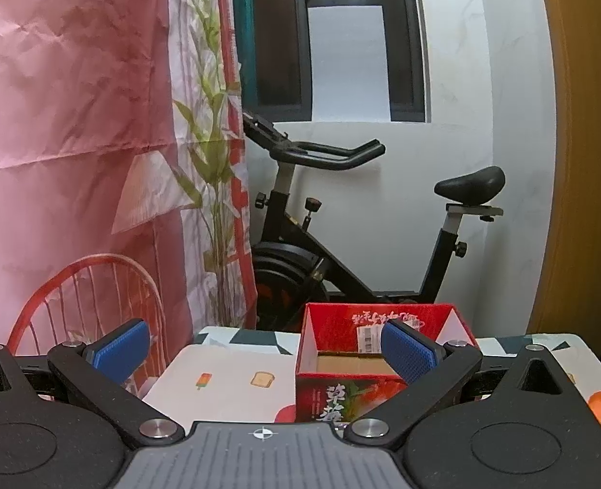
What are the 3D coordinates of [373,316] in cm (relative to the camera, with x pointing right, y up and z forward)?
(14.5, -14.1, 68.8)

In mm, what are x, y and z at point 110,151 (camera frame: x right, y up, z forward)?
(-277, 137, 464)

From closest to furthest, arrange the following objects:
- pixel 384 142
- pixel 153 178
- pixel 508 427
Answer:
pixel 508 427 → pixel 153 178 → pixel 384 142

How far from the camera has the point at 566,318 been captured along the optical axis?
780mm

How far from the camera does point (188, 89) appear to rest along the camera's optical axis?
676mm

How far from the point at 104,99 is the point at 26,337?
0.343 meters

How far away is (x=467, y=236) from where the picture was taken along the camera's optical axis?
1368 mm

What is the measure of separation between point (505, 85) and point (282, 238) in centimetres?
97.3

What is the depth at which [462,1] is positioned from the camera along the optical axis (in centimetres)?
106.4

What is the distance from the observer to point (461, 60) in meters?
1.152

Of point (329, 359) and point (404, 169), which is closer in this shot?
point (329, 359)

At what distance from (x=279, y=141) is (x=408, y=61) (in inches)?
29.68

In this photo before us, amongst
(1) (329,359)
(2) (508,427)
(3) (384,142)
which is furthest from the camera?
(3) (384,142)

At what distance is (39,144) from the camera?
325 millimetres

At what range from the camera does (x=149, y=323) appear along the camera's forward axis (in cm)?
60.1

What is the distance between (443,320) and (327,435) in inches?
27.27

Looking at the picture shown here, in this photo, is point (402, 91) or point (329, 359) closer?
point (329, 359)

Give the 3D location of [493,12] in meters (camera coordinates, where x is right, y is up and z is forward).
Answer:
(0.739, 0.836, 0.980)

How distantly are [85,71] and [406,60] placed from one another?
130.6cm

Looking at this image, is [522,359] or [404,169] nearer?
[522,359]

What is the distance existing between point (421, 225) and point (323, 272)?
1.551ft

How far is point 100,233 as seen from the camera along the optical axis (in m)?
0.456

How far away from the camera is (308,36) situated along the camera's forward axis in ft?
4.464
